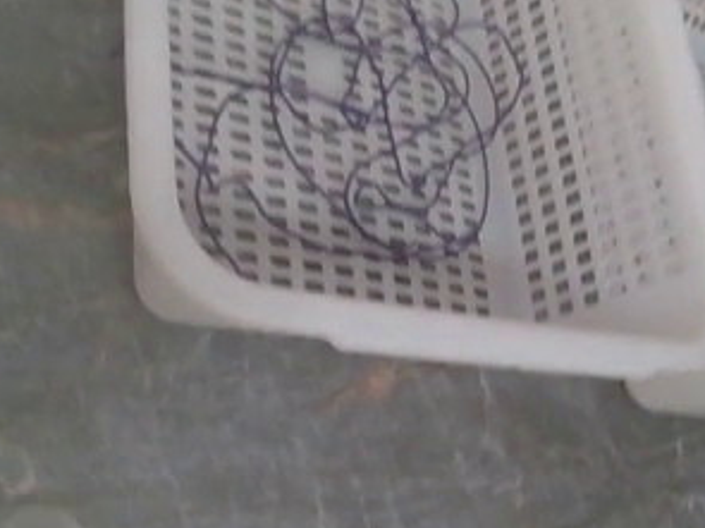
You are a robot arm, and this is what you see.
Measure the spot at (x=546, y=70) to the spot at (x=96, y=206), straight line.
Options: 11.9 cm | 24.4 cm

24.4 cm

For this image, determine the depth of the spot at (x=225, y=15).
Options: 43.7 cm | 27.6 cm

43.7 cm

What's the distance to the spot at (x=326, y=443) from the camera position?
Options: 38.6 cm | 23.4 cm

38.6 cm

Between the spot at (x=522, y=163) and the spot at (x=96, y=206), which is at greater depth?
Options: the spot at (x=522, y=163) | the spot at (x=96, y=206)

the spot at (x=522, y=163)

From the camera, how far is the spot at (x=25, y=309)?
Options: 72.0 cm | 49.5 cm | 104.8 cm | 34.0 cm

34.0 cm

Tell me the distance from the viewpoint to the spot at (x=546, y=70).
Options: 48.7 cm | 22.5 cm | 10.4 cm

48.7 cm

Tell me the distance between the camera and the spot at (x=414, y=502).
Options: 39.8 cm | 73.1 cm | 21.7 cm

39.8 cm

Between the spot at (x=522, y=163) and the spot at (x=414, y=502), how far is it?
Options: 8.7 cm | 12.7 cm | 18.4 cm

18.4 cm

